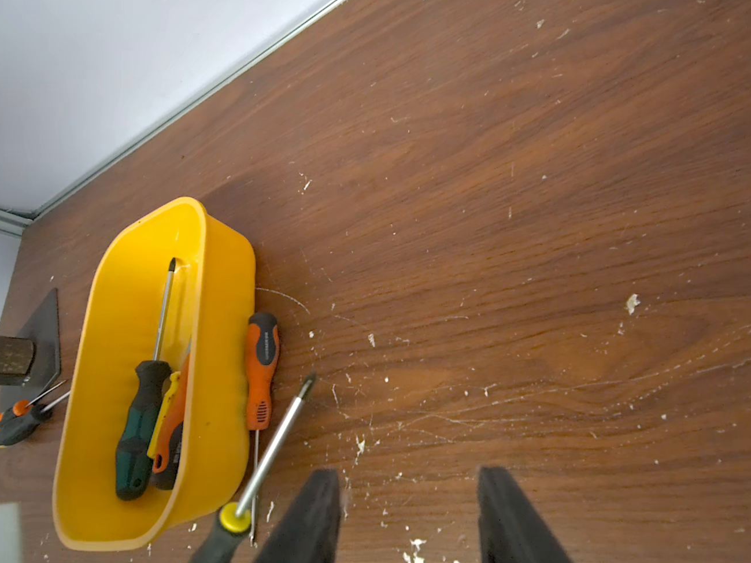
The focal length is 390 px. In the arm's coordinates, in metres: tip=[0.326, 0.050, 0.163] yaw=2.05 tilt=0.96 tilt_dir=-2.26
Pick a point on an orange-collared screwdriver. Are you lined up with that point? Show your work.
Orange-collared screwdriver: pixel (263, 344)
Spot straight below the gripper: (526, 466)
Offset right in the image ≈ -0.190 m
Offset up in the image ≈ 0.077 m
Image right, in the arm's axes = (cos(yaw), sin(yaw)) = (cos(2.05), sin(2.05)) = (-0.461, 0.887)
Image up, in the arm's axes = (-sin(yaw), cos(yaw)) = (-0.887, -0.461)
Move = offset right × image right + offset up × image up = -0.190 × (-0.461, 0.887) + 0.077 × (-0.887, -0.461) = (0.019, -0.204) m
Goal = tip + move = (0.326, 0.050) + (0.019, -0.204) = (0.345, -0.154) m
Length of the move = √(0.019² + (-0.204)²) = 0.205 m
Lined up (within 0.02 m)? 0.205 ≥ 0.02, so no
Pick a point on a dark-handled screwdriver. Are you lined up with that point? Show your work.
Dark-handled screwdriver: pixel (132, 462)
Spot straight below the gripper: (526, 466)
Offset right in the image ≈ -0.327 m
Offset up in the image ≈ -0.006 m
Image right, in the arm's axes = (cos(yaw), sin(yaw)) = (cos(2.05), sin(2.05)) = (-0.461, 0.887)
Image up, in the arm's axes = (-sin(yaw), cos(yaw)) = (-0.887, -0.461)
Move = offset right × image right + offset up × image up = -0.327 × (-0.461, 0.887) + (-0.006) × (-0.887, -0.461) = (0.156, -0.287) m
Goal = tip + move = (0.326, 0.050) + (0.156, -0.287) = (0.482, -0.237) m
Length of the move = √(0.156² + (-0.287)²) = 0.327 m
Lined up (within 0.02 m)? 0.327 ≥ 0.02, so no
